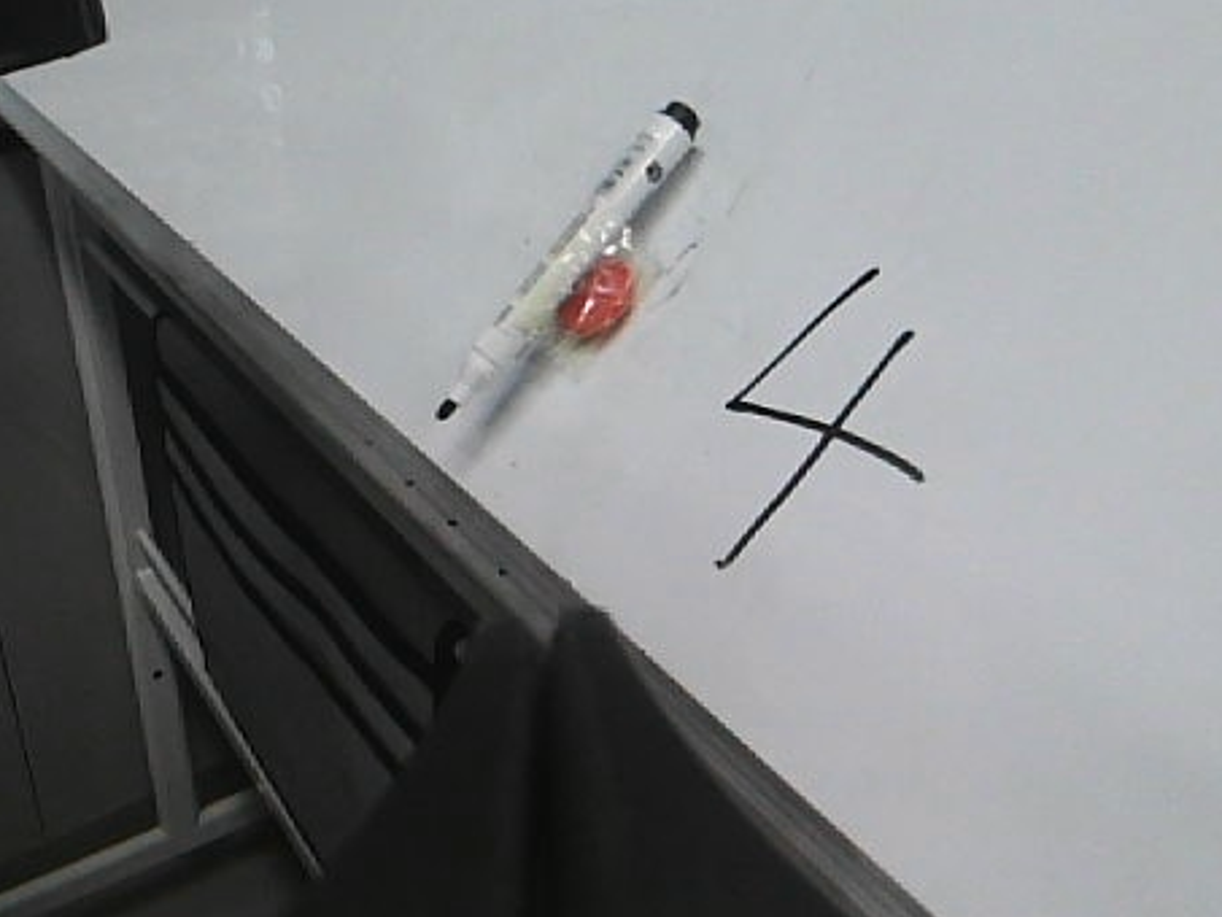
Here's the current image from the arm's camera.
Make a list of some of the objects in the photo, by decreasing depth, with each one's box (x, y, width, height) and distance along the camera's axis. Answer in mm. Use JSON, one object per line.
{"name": "white marker pen", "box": [437, 102, 262, 319], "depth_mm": 447}
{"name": "red wrapped candy", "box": [556, 256, 81, 84], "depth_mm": 439}

